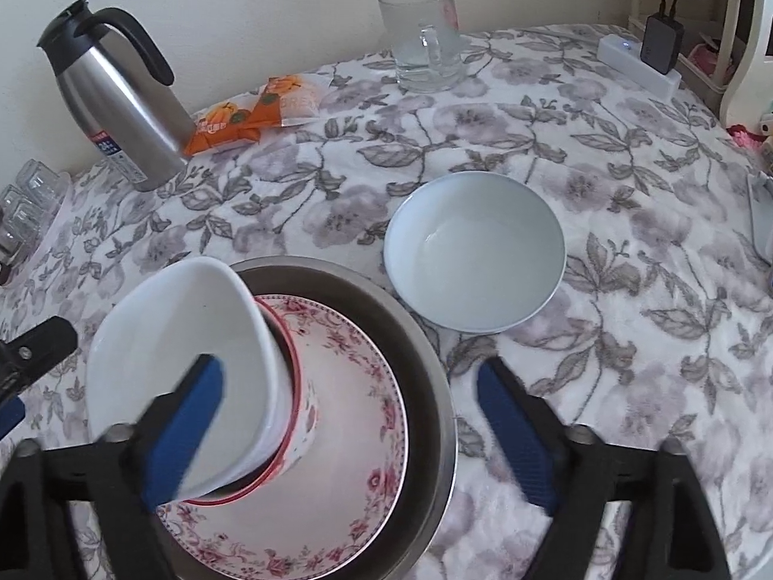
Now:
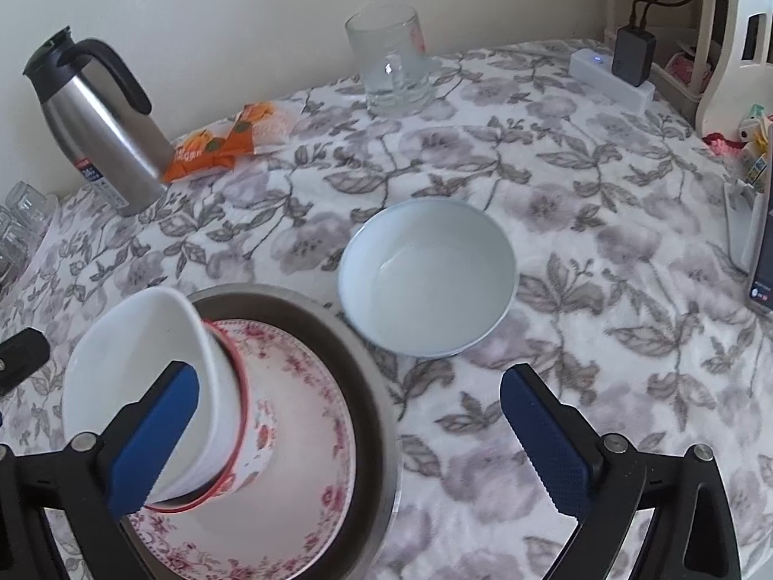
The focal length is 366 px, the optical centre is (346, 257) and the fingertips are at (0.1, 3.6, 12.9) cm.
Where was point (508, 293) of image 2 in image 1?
[559, 269]
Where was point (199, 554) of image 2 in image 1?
[232, 545]
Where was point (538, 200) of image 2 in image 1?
[575, 180]
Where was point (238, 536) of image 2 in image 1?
[275, 524]
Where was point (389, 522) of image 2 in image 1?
[445, 506]
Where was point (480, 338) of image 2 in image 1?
[531, 315]
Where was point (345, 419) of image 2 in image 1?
[397, 398]
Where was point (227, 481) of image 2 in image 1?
[277, 468]
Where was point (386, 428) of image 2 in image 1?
[441, 407]
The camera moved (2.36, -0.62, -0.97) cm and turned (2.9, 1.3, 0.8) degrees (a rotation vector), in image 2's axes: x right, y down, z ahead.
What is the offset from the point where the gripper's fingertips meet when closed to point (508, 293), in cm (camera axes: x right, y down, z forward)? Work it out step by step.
Same point in image 1: (559, 269)
Lens distortion: too large to triangulate
Estimated depth ≈ 19.9 cm
Right of the camera ≈ 9.5 cm
Down from the camera ≈ 2.1 cm
Offset = (right, down, depth) - fingertips = (9.5, 2.1, 19.9) - (0.1, 3.6, 12.9) = (9.4, -1.5, 7.0) cm
Between the fingers? no
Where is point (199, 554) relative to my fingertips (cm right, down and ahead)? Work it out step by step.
Same point in image 1: (232, 545)
Lens distortion: too large to triangulate
Estimated depth ≈ 16.1 cm
Right of the camera ≈ -9.3 cm
Down from the camera ≈ 18.9 cm
Offset = (right, down, depth) - fingertips = (-9.3, 18.9, 16.1) - (0.1, 3.6, 12.9) = (-9.4, 15.3, 3.2) cm
Between the fingers? no
